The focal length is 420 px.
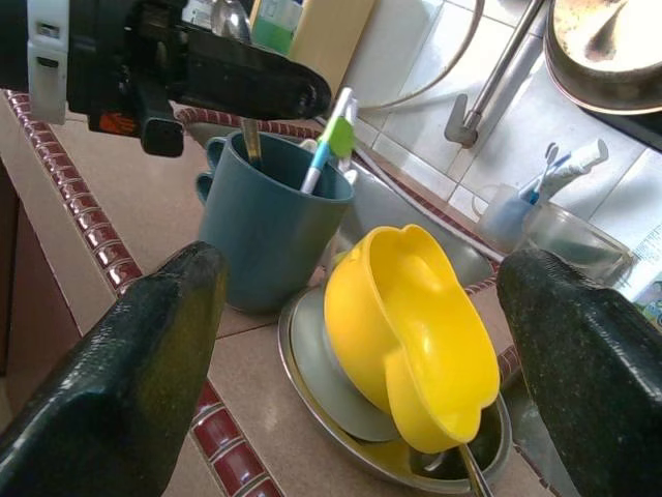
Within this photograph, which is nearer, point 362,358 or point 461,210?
point 362,358

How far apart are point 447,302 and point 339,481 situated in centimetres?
12.6

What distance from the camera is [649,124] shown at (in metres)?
0.50

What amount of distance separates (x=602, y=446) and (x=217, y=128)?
0.59 m

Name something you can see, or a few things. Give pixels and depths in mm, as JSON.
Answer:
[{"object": "yellow bowl", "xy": [413, 337], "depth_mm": 261}, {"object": "blue mug", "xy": [271, 233], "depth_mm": 235}, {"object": "metal utensil handle", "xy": [252, 140], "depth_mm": 243}, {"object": "steel plate", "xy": [371, 454], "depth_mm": 202}]

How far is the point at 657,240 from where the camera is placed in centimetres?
46.9

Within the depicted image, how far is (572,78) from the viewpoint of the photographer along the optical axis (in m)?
0.53

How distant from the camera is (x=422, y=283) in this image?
0.905 ft

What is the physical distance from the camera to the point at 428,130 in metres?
0.72

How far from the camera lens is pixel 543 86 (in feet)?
1.96

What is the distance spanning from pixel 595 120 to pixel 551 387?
60.7cm

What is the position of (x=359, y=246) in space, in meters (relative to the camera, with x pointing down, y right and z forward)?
(0.002, 0.014, 0.216)

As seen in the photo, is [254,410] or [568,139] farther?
[568,139]

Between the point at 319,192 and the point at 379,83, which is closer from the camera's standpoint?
the point at 319,192

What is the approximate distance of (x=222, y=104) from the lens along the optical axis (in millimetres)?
186

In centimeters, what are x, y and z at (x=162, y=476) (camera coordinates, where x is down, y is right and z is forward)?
(3.8, -2.8, 6.8)

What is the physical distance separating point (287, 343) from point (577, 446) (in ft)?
0.59

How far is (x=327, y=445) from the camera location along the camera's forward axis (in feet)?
0.68
